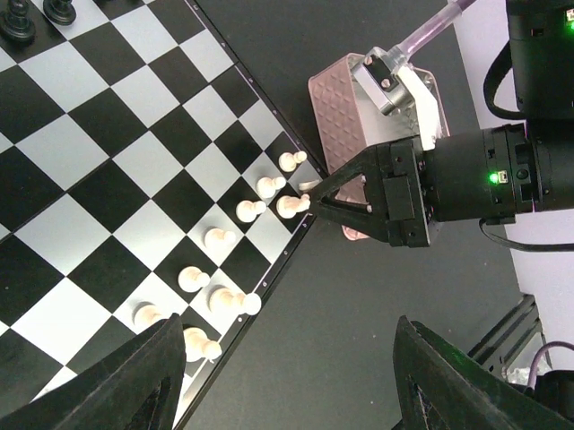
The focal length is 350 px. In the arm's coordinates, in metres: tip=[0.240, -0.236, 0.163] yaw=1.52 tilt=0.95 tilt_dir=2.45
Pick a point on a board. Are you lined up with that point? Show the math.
Board: pixel (138, 130)
Going straight down, the gripper lands at: (135, 323)
Gap right in the picture ≈ -0.014 m
Gap up in the picture ≈ 0.115 m
Picture right, in the arm's axes = (cos(yaw), sin(yaw)) = (cos(1.52), sin(1.52)) = (0.051, 0.999)
Picture up, in the arm's axes = (-sin(yaw), cos(yaw)) = (-0.999, 0.051)
Move = gap right × picture right + gap up × picture up = -0.014 × (0.051, 0.999) + 0.115 × (-0.999, 0.051) = (-0.116, -0.008) m
New position = tip + move = (0.240, -0.236) + (-0.116, -0.008) = (0.124, -0.244) m
Length of the move = √((-0.116)² + (-0.008)²) = 0.116 m
Lined up (within 0.02 m)? 0.116 ≥ 0.02, so no
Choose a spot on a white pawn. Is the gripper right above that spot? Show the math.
White pawn: pixel (192, 279)
Going straight down, the gripper lands at: (135, 323)
Gap right in the picture ≈ 0.029 m
Gap up in the picture ≈ 0.025 m
Picture right, in the arm's axes = (cos(yaw), sin(yaw)) = (cos(1.52), sin(1.52)) = (0.051, 0.999)
Picture up, in the arm's axes = (-sin(yaw), cos(yaw)) = (-0.999, 0.051)
Move = gap right × picture right + gap up × picture up = 0.029 × (0.051, 0.999) + 0.025 × (-0.999, 0.051) = (-0.023, 0.030) m
New position = tip + move = (0.240, -0.236) + (-0.023, 0.030) = (0.217, -0.206) m
Length of the move = √((-0.023)² + 0.030²) = 0.038 m
Lined up (within 0.02 m)? 0.038 ≥ 0.02, so no
